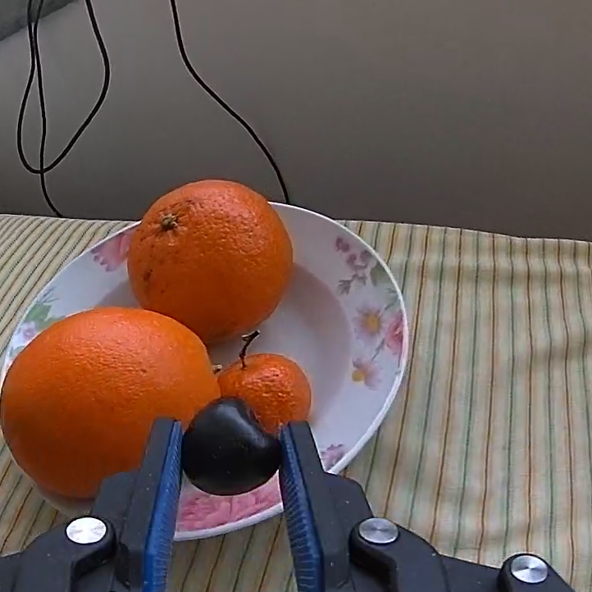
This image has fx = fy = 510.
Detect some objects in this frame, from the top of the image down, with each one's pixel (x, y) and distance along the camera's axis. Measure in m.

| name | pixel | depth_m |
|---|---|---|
| orange fruit | [214, 257] | 0.198 |
| white floral plate | [341, 314] | 0.215 |
| orange fruit | [277, 390] | 0.174 |

